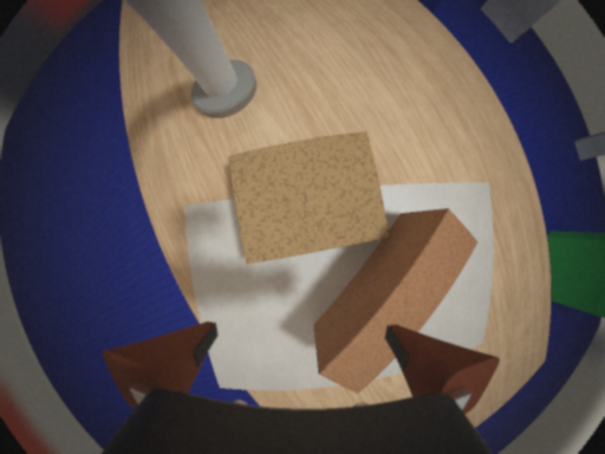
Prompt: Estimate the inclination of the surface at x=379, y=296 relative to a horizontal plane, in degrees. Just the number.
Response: 90

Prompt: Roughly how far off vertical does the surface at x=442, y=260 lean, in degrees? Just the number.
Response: 90

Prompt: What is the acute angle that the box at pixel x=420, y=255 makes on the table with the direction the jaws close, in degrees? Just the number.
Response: 53

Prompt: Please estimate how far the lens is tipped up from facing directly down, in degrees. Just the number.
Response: 1

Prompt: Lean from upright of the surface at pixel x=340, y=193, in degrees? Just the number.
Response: 90

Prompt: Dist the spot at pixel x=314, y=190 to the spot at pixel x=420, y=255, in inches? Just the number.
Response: 4.5

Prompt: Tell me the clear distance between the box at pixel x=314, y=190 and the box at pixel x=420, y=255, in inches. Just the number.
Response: 0.3

